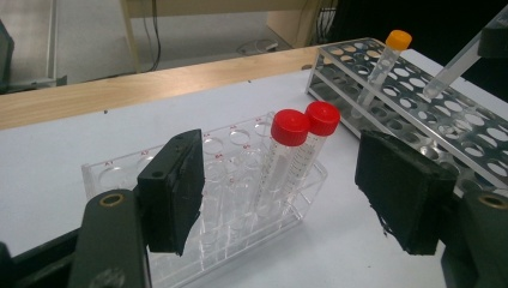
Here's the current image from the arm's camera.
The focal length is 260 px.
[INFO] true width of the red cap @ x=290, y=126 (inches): 0.7
